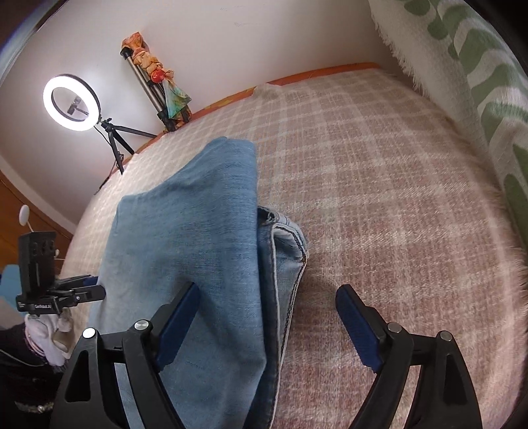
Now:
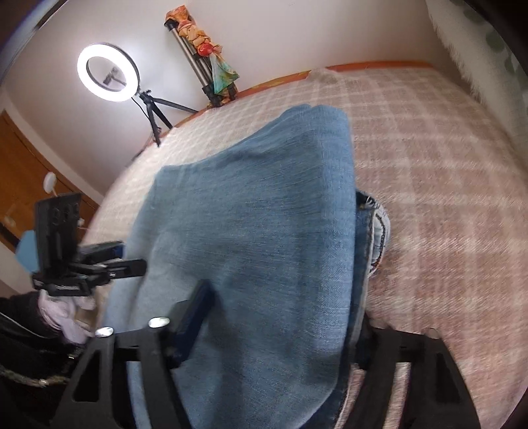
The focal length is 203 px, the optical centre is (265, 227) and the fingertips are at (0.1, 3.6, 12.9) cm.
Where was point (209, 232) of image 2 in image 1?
[156, 252]
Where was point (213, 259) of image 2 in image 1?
[158, 273]
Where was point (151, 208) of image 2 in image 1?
[114, 234]
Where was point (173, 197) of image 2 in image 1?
[130, 224]
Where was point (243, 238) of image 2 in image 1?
[179, 254]
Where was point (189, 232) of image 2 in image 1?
[143, 253]
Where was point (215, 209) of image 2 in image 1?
[160, 232]
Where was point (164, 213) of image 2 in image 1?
[124, 238]
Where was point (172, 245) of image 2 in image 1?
[131, 266]
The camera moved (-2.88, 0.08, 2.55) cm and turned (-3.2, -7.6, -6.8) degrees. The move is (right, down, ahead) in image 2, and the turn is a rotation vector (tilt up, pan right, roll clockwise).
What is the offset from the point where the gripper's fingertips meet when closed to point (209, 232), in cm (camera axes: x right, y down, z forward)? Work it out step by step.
In image 1: (156, 252)
Lens distortion: too large to triangulate
Depth by eye ≈ 13.2 cm
Right of the camera ≈ -3.8 cm
Down from the camera ≈ 0.3 cm
From the fingertips = (right, down, depth) − fingertips = (-3.8, 0.3, 13.2) − (0.1, 3.6, 12.9) = (-3.9, -3.3, 0.3) cm
Is that point where the fingertips would close? no
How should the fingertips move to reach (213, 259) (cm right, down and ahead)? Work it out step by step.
In image 1: (158, 273)
Lens distortion: too large to triangulate
Depth by eye ≈ 12.2 cm
Right of the camera = (x − centre x) × depth ÷ focal length = (213 − 265) × 12.2 ÷ 203 = -3.1 cm
Down from the camera = (y − centre y) × depth ÷ focal length = (259 − 227) × 12.2 ÷ 203 = 1.9 cm
From the fingertips = (right, down, depth) − fingertips = (-3.1, 1.9, 12.2) − (0.1, 3.6, 12.9) = (-3.2, -1.7, -0.7) cm
Is that point where the fingertips would close? maybe
